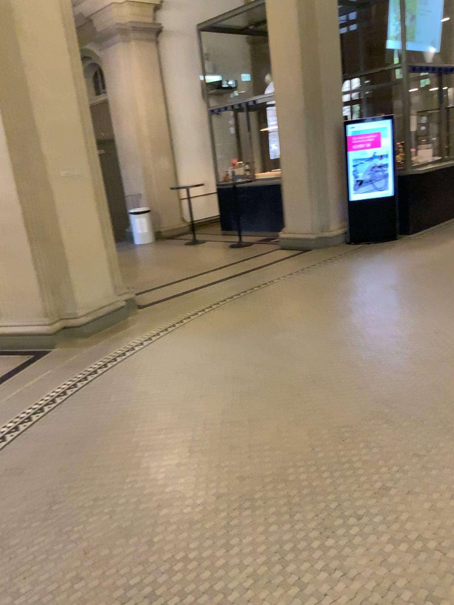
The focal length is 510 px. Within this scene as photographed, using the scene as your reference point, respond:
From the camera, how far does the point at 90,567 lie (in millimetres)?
2082

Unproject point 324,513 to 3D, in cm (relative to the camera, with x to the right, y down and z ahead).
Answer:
(43, 95, 220)

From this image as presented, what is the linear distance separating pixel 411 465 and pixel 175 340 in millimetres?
2542

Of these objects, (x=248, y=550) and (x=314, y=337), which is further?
(x=314, y=337)

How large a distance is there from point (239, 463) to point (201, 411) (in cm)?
65

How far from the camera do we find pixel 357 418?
9.57 feet

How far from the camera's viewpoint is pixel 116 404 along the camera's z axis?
3473 mm

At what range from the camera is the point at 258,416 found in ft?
10.1

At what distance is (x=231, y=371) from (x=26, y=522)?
1.78 m

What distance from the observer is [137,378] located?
3.87m

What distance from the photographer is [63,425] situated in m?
3.27

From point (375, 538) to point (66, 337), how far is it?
3.65 m

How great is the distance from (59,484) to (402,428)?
1.86 metres

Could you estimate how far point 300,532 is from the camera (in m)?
2.12

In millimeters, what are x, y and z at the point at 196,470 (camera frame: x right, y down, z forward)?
(-154, 906, 2621)

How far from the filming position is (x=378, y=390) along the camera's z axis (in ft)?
10.5

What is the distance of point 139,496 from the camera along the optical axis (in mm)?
2473

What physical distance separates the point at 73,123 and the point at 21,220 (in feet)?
3.44

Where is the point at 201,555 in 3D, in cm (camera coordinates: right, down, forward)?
(-10, 106, 206)
